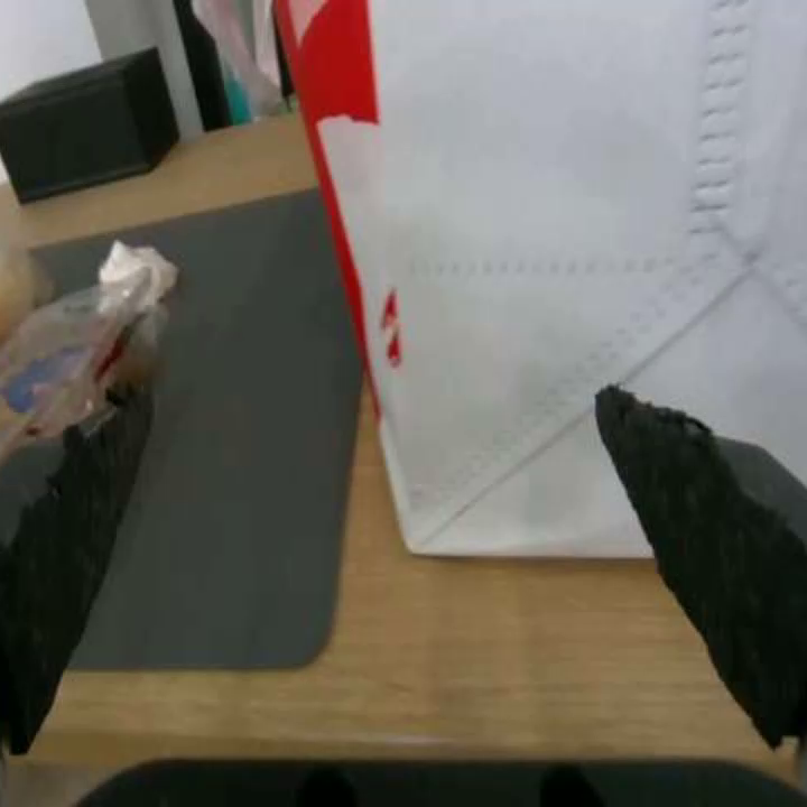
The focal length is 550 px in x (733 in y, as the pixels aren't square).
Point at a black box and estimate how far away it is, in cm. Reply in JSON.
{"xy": [98, 124], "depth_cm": 68.3}
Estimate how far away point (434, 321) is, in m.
0.188
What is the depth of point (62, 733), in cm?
22.3
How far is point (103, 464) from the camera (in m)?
0.106
